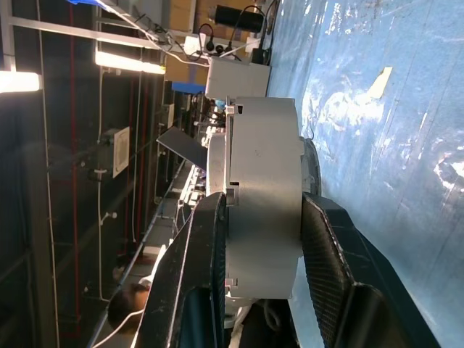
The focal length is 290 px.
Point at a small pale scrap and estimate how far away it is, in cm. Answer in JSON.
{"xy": [378, 83], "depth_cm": 21.3}
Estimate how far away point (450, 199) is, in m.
0.14
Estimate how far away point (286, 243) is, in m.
0.09
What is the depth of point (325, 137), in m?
0.30
